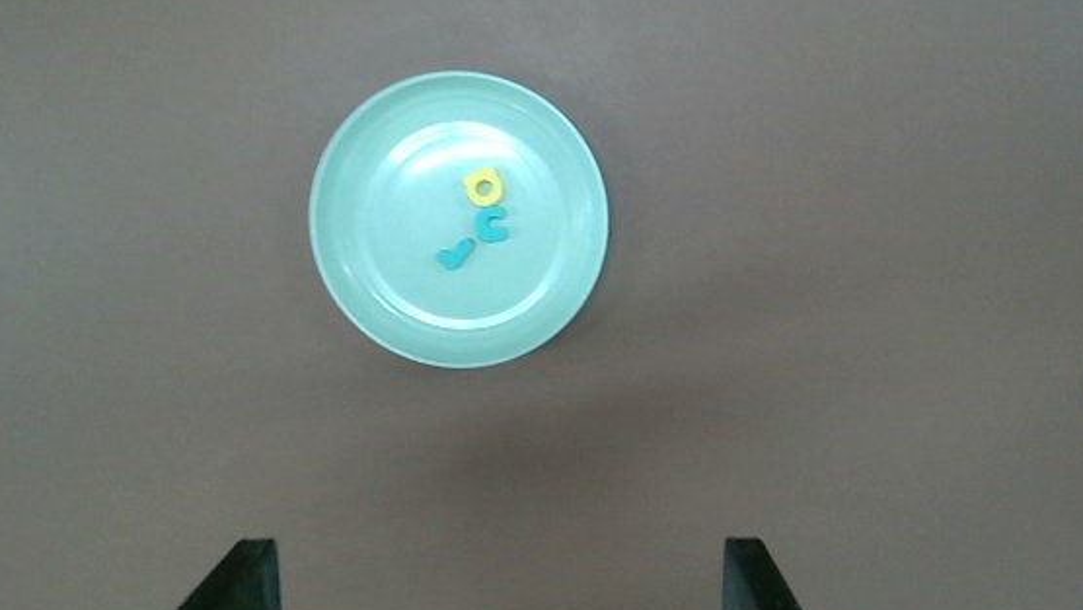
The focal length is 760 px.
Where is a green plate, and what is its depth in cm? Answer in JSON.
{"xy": [369, 291], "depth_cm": 51.7}
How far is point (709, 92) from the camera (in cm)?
52.0
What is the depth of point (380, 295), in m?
0.519
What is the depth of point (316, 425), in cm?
54.1
